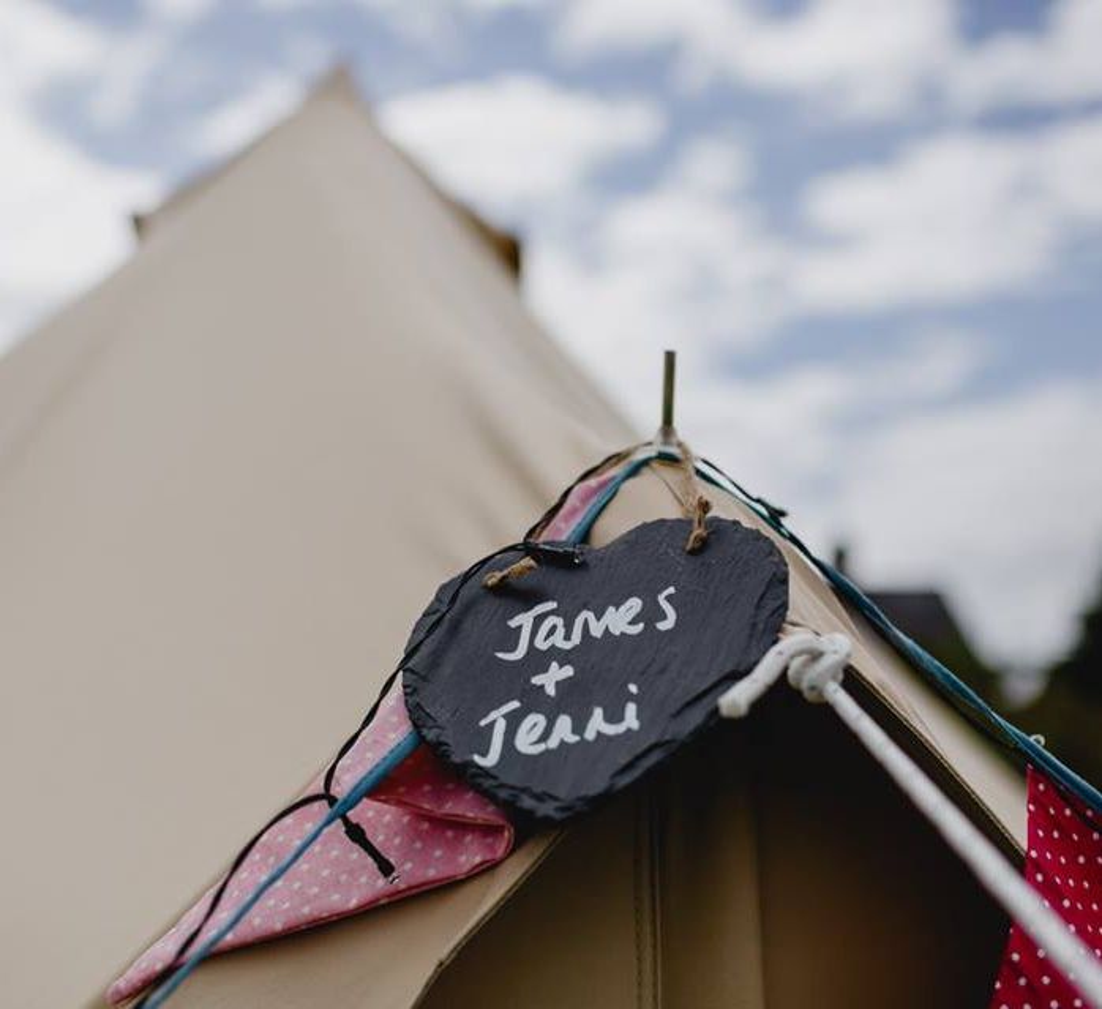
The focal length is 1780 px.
what depth is the rope knot seen at (820,667) at
Measure in meters. Leave out the unit.
0.599
What is the depth value of the slate heart sign seen at (592,660) in meters? Leave out the unit.
0.636
So how far away from us is pixel (46,812) in this picture in meters? Leave out the unit.
0.726
How far into the scene is pixel (507,782), counting from the camera in meters? Leave out the unit.
0.614
Quick one: depth of pixel (794,832) in meters? Leave out the unit.
0.714
Depth estimate for pixel (482,831), please. Measure in meters. Leave out the unit.
0.633
